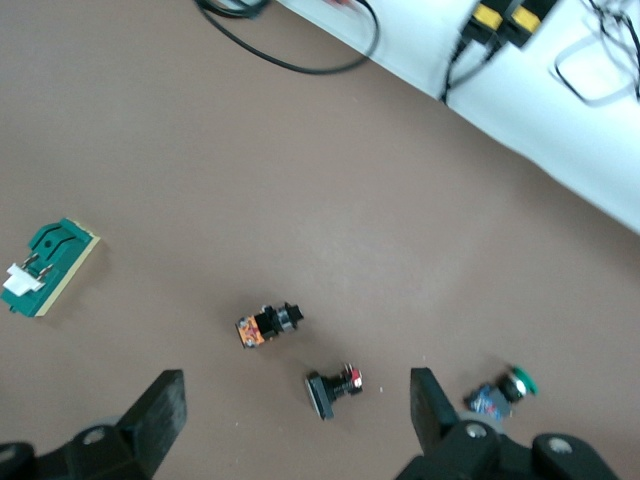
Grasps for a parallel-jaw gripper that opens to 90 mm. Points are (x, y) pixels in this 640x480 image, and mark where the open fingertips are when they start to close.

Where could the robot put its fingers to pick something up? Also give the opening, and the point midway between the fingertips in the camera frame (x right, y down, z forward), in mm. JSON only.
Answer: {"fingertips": [[311, 361], [355, 404]], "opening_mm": 74, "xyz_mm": [13, 173, 471]}

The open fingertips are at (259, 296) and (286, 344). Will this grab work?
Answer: Yes

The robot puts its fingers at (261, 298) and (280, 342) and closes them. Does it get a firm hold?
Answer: Yes

